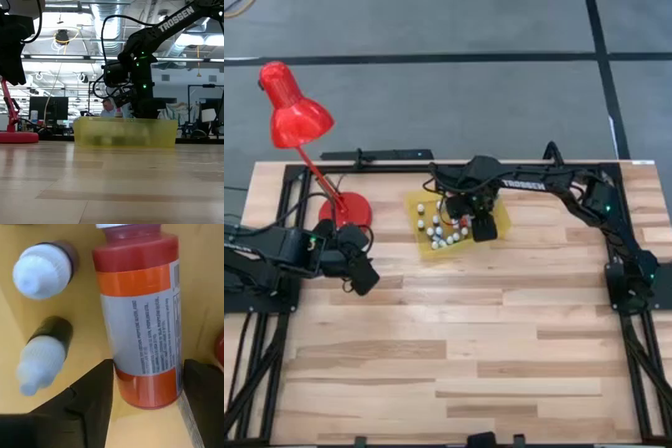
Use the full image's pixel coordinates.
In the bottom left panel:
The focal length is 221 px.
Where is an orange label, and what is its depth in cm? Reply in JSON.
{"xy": [141, 308], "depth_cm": 7.7}
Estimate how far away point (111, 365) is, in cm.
9.9
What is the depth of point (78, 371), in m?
0.117
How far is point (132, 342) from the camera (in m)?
0.083
